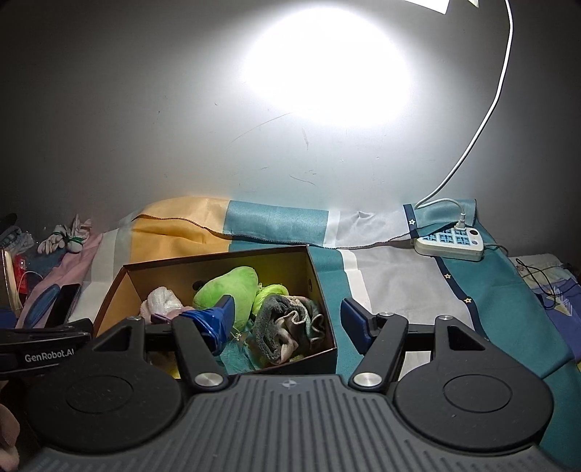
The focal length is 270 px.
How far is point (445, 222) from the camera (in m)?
0.57
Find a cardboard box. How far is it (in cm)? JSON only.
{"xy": [289, 266], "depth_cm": 44.7}
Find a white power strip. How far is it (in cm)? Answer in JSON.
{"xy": [452, 243], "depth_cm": 52.3}
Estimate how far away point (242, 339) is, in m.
0.34
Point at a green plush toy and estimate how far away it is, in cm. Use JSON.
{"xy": [240, 282], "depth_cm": 38.1}
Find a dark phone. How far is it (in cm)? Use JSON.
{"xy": [67, 297], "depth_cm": 47.4}
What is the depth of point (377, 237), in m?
0.59
